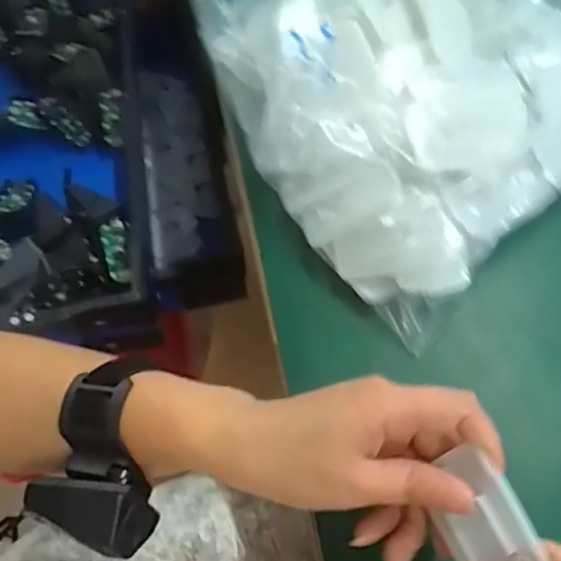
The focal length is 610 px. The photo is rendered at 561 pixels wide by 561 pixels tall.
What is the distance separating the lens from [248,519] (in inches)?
18.02

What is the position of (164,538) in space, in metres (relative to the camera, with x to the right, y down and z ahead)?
(-0.087, 0.194, 0.451)

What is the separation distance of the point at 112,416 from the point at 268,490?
0.086 m

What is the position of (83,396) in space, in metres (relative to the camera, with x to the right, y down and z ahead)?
(-0.098, 0.058, 0.303)

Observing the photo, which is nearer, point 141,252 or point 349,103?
point 349,103

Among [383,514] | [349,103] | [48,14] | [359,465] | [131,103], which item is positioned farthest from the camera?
[48,14]

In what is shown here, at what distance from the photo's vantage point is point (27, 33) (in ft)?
2.464

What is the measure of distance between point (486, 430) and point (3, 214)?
0.531 meters

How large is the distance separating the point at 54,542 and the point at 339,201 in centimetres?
32.4

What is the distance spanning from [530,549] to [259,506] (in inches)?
9.90

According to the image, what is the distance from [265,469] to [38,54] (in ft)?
2.157

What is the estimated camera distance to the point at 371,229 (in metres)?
0.368

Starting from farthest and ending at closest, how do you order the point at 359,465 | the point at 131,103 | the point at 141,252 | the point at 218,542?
the point at 131,103
the point at 141,252
the point at 218,542
the point at 359,465

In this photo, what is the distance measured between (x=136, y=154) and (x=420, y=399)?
50.4 centimetres

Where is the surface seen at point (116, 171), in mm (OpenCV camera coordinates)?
(-185, -123, 692)

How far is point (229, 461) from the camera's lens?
27.6cm

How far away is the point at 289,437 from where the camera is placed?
26.3cm

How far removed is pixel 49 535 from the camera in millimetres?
451

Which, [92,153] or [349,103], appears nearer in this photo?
[349,103]

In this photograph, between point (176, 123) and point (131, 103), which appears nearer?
point (131, 103)

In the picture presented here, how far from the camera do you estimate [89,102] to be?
2.285 ft

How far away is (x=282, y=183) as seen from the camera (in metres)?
0.417

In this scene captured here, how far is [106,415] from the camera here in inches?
11.73
